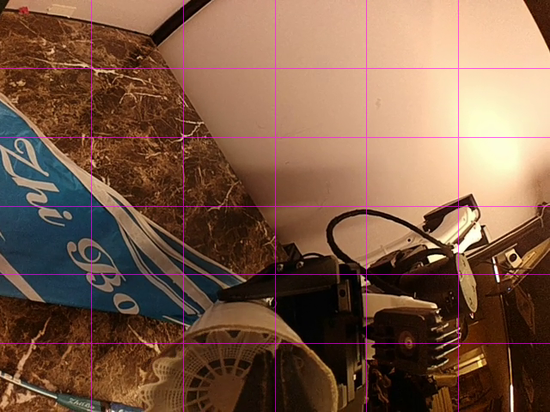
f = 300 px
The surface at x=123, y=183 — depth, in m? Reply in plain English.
Seen from the camera, the surface at x=123, y=183 lies at a depth of 0.397 meters.

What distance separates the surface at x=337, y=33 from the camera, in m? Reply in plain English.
From the lens, the surface at x=337, y=33 is about 0.631 meters away.

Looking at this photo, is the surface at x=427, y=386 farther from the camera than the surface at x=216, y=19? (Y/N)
Y

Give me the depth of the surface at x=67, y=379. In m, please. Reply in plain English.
The estimated depth of the surface at x=67, y=379 from the camera is 0.204 meters.

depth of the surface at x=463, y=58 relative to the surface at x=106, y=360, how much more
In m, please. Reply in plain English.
How much farther the surface at x=463, y=58 is than the surface at x=106, y=360 from the camera: 0.311 meters.

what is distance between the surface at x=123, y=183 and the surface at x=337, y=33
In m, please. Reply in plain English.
Measured point to point, the surface at x=123, y=183 and the surface at x=337, y=33 are 0.597 meters apart.

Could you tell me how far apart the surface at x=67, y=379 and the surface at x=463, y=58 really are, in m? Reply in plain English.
The distance separating the surface at x=67, y=379 and the surface at x=463, y=58 is roughly 0.942 meters.

